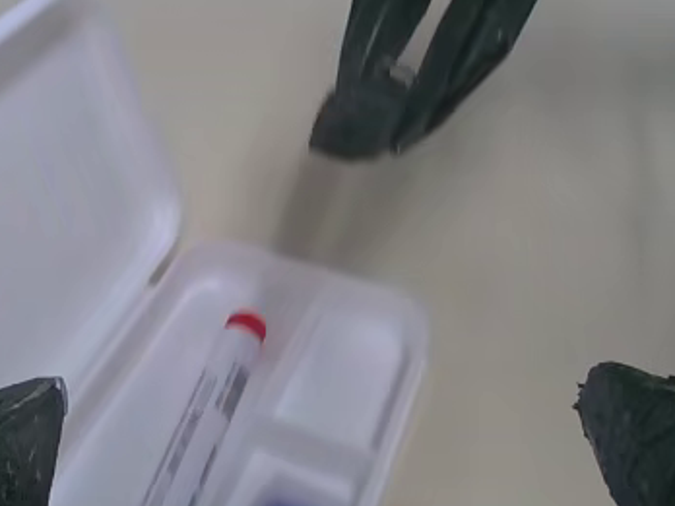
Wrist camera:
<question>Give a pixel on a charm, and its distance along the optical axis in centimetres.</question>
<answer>Charm not visible</answer>
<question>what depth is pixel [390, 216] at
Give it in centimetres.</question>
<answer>30.4</answer>
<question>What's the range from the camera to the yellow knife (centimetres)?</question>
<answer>No yellow knife in view</answer>
